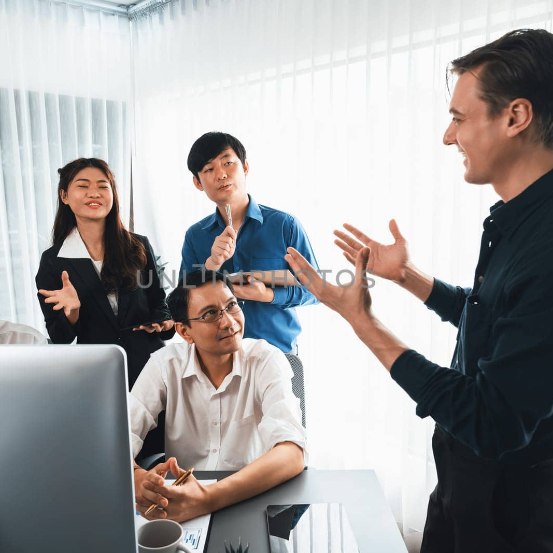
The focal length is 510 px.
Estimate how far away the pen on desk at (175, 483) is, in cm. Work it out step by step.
Endpoints: (144, 514), (193, 469)
Actual span ≈ 14.6 cm
Span in the image = √((193 − 144)² + (514 − 469)²) = 67 px
Distance = focal length × actual span ÷ span in the image = 510 × 14.6 ÷ 67 = 111.1 cm
